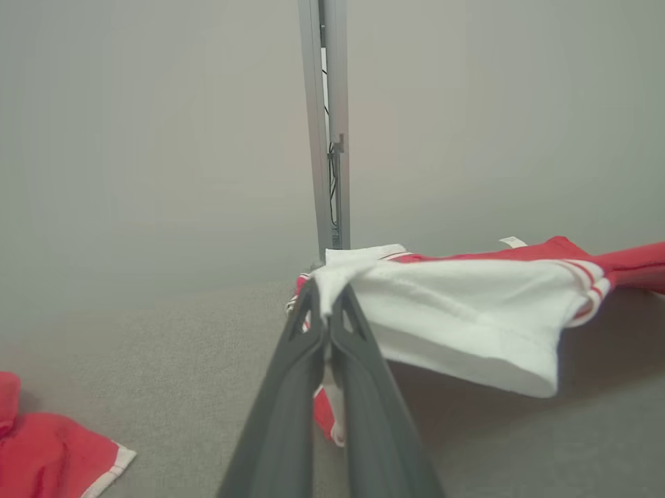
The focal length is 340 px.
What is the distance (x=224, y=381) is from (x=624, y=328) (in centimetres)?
36.6

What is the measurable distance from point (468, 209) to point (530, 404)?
572mm

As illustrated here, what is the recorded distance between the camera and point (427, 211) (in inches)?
29.14

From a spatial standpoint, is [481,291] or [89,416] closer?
[481,291]

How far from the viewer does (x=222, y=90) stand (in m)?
0.57

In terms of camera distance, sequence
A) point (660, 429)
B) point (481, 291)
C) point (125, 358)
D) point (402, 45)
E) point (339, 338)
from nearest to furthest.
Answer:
point (339, 338) → point (481, 291) → point (660, 429) → point (125, 358) → point (402, 45)

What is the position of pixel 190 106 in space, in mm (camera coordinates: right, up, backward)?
(-236, 240, -575)

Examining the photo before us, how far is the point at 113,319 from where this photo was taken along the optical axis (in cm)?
38.7

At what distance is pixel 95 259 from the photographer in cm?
65.3

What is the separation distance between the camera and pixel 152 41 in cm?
52.7

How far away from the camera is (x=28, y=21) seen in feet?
1.59

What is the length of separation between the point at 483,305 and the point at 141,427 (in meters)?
0.26

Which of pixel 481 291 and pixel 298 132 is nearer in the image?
pixel 481 291

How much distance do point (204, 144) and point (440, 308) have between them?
1.942ft

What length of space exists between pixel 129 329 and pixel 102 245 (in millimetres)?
363

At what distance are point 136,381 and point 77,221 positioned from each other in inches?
18.55

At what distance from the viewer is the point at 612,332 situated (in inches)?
11.78

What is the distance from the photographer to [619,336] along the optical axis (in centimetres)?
29.4

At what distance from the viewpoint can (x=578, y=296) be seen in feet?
0.42

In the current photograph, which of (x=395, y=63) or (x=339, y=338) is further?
(x=395, y=63)

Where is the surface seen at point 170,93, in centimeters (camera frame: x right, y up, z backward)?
(-26.4, 25.6, -56.1)

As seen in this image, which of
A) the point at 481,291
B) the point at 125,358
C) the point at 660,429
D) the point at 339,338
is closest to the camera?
the point at 339,338

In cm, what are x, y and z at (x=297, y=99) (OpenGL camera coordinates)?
(-5.9, 26.2, -60.2)
